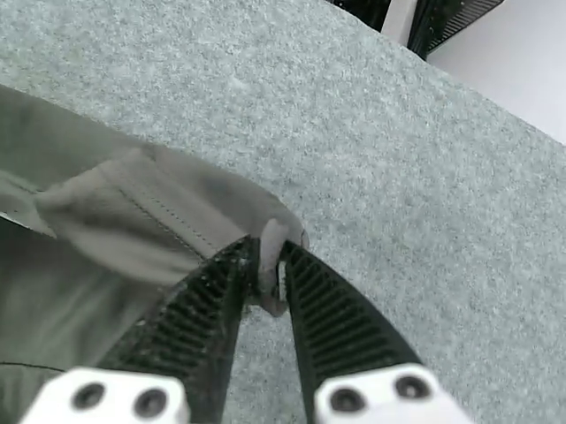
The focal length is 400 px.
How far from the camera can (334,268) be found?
0.322 m

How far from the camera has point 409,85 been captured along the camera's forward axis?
1.209 ft

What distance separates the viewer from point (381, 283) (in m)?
0.334

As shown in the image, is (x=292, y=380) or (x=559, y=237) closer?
(x=292, y=380)

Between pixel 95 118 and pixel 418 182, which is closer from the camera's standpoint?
pixel 95 118

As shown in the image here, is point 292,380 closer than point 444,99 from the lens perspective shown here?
Yes

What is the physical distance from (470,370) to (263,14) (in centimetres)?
35.0

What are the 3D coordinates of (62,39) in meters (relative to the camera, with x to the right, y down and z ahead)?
(-0.151, -0.117, 0.282)

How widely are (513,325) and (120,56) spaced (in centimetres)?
40.4

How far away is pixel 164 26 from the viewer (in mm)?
305

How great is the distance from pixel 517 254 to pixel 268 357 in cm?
25.8

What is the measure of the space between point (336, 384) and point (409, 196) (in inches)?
11.77

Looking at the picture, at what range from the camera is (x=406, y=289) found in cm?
34.0

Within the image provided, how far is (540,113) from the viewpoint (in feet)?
2.179

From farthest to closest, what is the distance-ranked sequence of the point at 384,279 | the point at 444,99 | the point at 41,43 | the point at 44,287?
the point at 444,99 > the point at 384,279 > the point at 41,43 > the point at 44,287

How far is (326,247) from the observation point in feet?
1.057

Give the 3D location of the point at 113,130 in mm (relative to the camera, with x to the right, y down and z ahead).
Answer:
(-107, -49, 262)

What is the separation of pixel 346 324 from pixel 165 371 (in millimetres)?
41

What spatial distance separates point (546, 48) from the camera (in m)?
0.701

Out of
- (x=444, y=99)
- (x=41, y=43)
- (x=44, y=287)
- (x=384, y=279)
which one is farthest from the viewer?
(x=444, y=99)

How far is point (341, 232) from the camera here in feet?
1.077

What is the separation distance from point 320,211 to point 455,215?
0.134 meters

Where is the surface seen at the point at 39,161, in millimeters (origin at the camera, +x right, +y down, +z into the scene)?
(-148, -28, 250)
